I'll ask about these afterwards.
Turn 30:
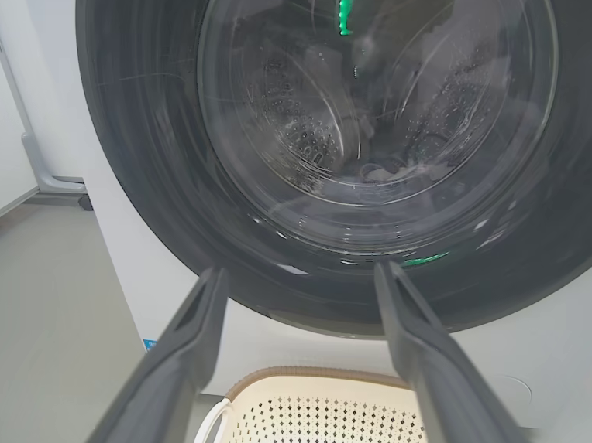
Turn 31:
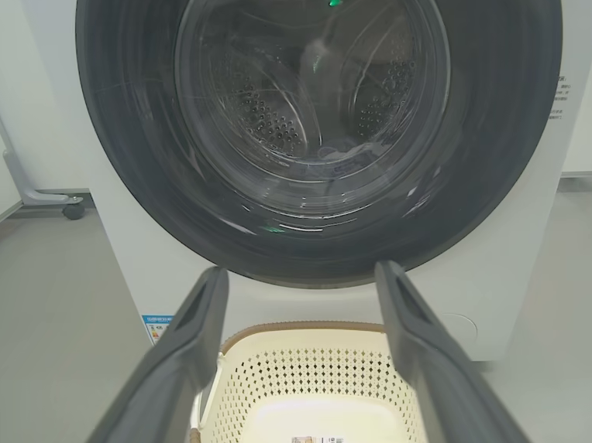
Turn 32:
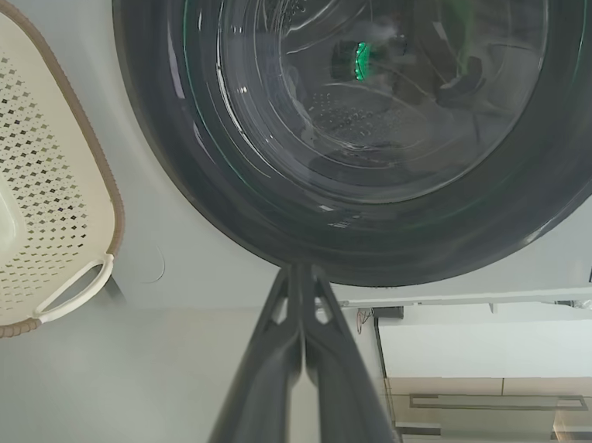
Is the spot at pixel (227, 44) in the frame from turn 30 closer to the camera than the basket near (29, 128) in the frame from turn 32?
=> Yes
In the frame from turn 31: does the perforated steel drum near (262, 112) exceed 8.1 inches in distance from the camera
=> Yes
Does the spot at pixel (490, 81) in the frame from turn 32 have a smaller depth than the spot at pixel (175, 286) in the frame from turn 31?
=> Yes
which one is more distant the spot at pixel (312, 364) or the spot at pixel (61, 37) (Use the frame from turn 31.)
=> The spot at pixel (312, 364)
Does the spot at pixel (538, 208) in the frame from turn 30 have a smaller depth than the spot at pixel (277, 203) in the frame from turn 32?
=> Yes
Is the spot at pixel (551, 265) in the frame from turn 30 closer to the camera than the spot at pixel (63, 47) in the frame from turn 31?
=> Yes
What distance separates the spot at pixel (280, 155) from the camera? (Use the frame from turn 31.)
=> 19.8 inches
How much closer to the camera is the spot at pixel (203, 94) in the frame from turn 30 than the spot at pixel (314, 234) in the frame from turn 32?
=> 3.0 inches
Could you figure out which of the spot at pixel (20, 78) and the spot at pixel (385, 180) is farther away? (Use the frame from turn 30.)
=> The spot at pixel (20, 78)
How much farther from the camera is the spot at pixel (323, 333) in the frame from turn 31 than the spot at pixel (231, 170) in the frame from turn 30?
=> 6.5 inches
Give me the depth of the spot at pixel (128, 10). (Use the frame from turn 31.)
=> 15.0 inches
